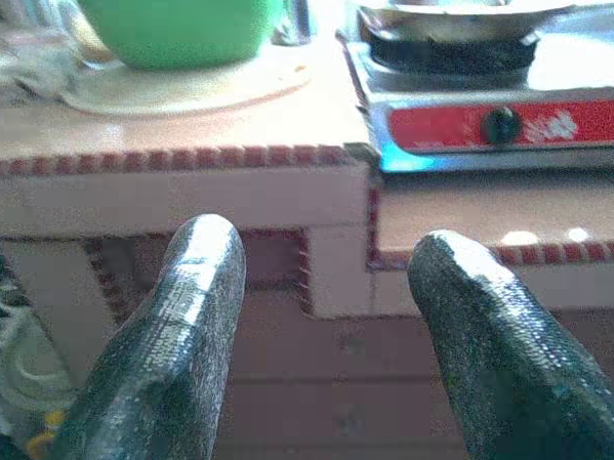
| depth to the point at (x=601, y=300) (centimetres) | 39.7 |
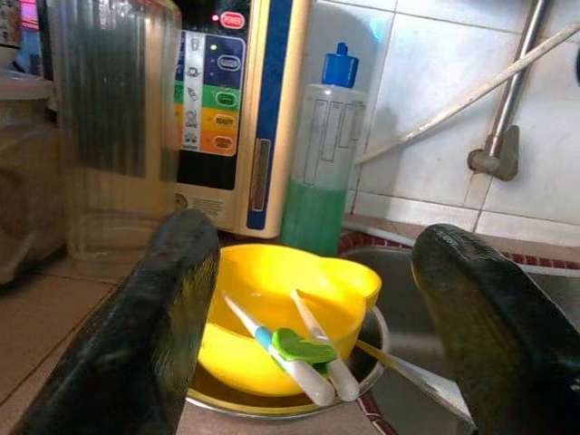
| depth to the point at (x=11, y=280) (centimetres) | 25.6 |
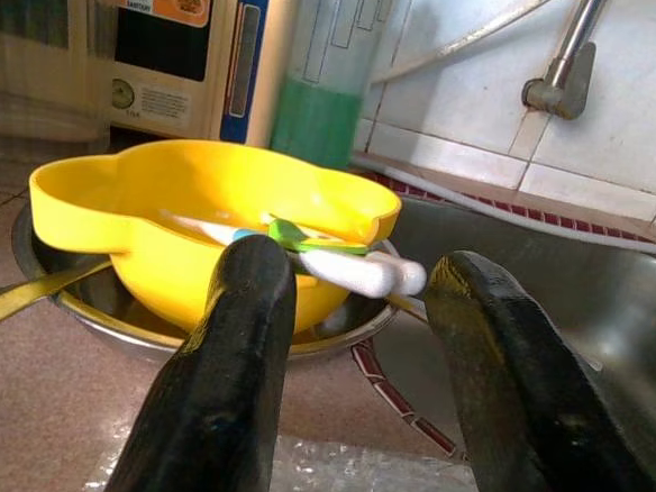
| depth to the point at (x=111, y=409) (centimetres) | 14.5 |
